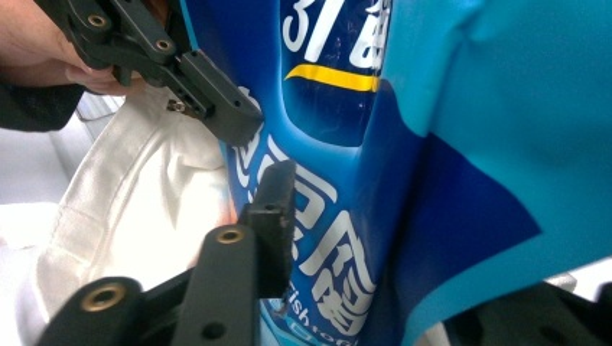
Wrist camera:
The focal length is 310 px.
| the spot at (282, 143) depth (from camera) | 11.4 cm |
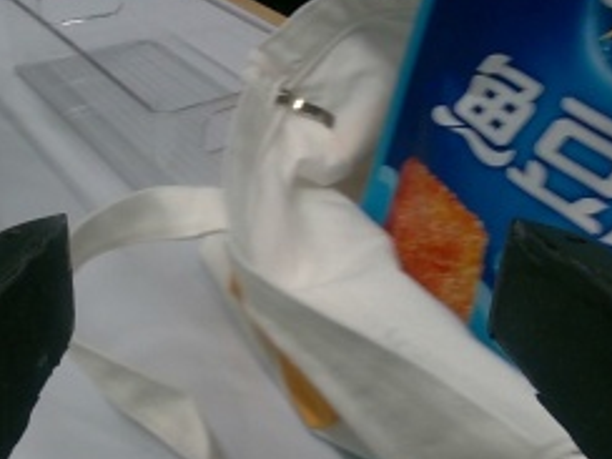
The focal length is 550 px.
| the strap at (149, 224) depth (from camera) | 22.5 cm |
